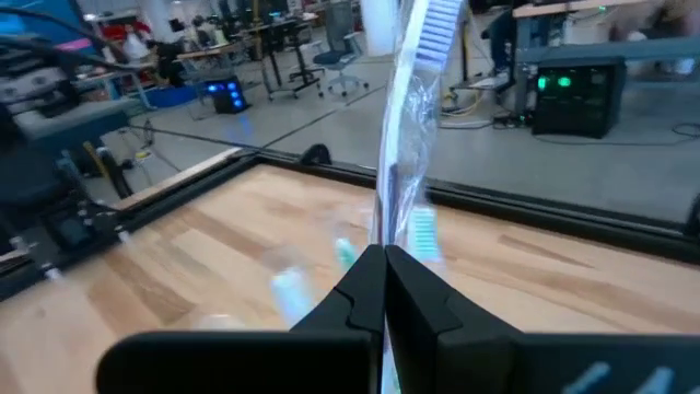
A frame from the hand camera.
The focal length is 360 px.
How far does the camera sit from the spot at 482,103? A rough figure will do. 354 cm
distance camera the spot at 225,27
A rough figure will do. 501 cm
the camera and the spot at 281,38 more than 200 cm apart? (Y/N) Y
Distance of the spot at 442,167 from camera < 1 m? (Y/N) N
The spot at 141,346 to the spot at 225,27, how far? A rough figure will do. 580 cm
